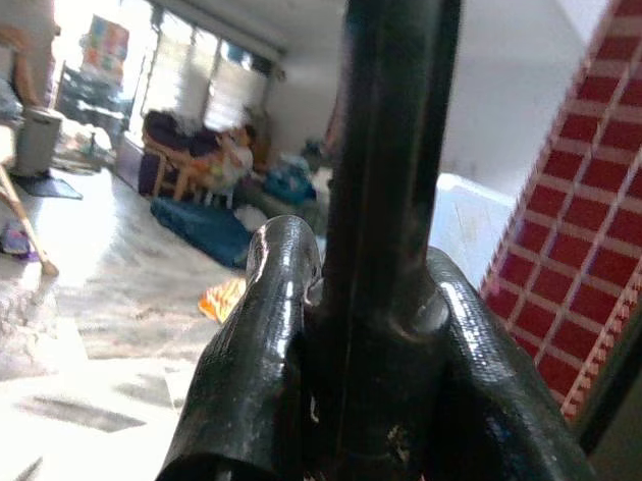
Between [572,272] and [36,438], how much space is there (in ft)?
4.235

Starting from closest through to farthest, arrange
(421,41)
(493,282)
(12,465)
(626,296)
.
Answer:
(421,41) → (626,296) → (493,282) → (12,465)

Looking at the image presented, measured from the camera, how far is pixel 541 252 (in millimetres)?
512

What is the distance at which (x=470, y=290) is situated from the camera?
0.234 ft

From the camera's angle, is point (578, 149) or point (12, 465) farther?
point (12, 465)

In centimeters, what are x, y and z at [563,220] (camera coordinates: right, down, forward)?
(29.2, -2.4, 49.6)

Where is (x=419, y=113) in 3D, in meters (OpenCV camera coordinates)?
(0.015, -0.020, 0.065)

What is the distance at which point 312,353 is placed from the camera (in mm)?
60

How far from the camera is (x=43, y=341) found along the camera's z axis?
1.434m

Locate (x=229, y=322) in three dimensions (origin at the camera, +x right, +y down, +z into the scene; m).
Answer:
(-0.014, 0.013, 0.064)

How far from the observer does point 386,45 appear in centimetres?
6.1

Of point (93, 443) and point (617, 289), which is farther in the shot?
point (93, 443)

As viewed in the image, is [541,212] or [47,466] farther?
[47,466]

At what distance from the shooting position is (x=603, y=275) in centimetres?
46.7

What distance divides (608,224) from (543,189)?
0.270ft

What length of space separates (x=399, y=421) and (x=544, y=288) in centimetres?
52.5

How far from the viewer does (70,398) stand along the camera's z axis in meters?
1.242

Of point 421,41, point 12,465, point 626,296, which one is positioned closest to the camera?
point 421,41

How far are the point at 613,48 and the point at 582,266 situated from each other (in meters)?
0.251

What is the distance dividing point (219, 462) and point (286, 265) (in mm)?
33

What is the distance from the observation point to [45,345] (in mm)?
1415

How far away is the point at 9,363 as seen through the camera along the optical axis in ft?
4.240

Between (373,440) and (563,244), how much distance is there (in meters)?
0.522
